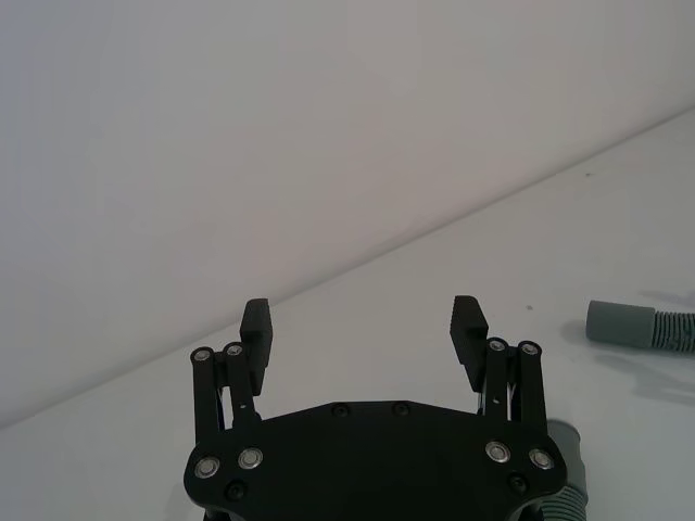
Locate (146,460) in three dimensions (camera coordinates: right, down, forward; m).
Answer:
(-0.122, 0.121, 0.259)

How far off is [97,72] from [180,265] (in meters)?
0.148

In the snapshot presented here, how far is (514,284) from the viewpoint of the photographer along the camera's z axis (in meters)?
0.363

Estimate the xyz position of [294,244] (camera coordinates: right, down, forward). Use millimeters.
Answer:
(-47, -16, 386)

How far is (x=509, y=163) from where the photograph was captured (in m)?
0.513

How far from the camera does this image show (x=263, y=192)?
0.353 m

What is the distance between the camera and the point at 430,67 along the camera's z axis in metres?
0.405

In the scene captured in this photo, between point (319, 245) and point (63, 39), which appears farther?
point (319, 245)

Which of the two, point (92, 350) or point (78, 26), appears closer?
point (78, 26)

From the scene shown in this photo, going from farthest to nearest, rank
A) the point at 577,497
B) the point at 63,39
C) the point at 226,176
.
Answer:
the point at 226,176
the point at 63,39
the point at 577,497

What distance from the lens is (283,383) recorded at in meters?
0.296

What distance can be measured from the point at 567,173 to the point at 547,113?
0.085 metres

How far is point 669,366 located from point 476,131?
0.291 m

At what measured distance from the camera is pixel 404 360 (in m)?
0.302

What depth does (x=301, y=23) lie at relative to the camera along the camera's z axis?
0.327m

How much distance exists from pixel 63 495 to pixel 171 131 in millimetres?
238

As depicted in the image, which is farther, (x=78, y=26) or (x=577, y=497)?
(x=78, y=26)

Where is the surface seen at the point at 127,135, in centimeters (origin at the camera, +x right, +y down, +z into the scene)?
(-14.8, -8.6, 28.7)

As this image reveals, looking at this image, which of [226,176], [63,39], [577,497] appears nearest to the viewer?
[577,497]

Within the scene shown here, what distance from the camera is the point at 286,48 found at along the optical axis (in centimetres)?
32.7

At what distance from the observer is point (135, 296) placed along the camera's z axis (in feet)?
1.111

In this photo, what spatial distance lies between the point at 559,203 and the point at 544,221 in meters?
0.052

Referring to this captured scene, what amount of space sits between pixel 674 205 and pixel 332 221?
0.364 meters
